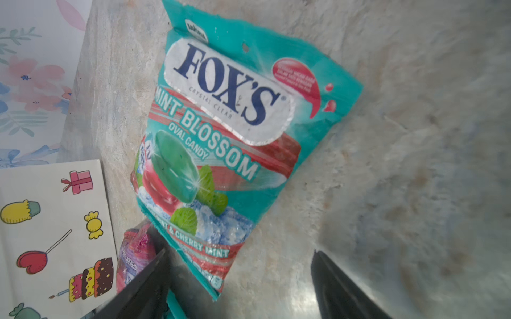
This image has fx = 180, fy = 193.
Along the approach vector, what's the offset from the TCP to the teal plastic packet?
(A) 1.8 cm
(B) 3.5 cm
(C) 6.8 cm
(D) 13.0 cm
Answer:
(B)
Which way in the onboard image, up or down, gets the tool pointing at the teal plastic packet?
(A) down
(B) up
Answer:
(B)
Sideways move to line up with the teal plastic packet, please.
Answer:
Right: 0.4 cm
